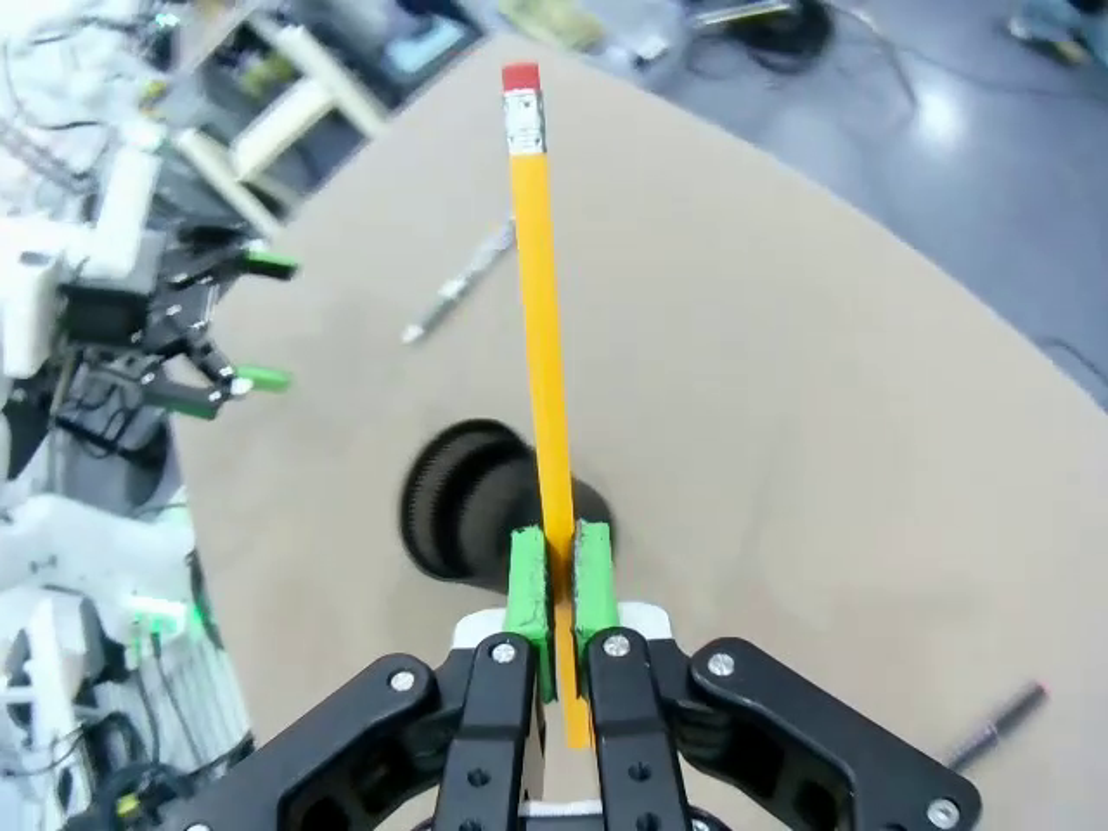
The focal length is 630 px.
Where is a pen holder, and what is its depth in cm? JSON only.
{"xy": [452, 502], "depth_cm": 32.4}
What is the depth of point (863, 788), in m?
0.07
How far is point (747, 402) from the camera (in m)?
0.35
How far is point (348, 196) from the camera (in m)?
0.62
